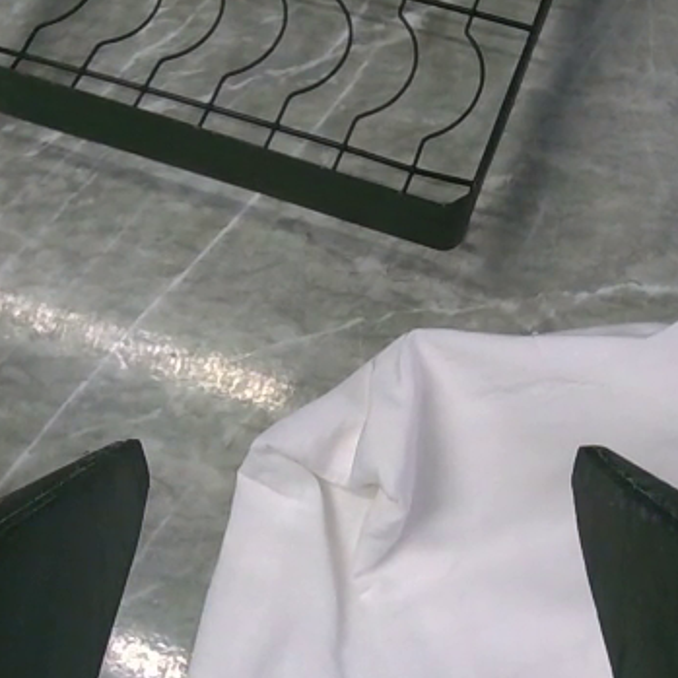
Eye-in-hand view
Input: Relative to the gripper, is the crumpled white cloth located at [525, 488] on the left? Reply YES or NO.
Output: NO
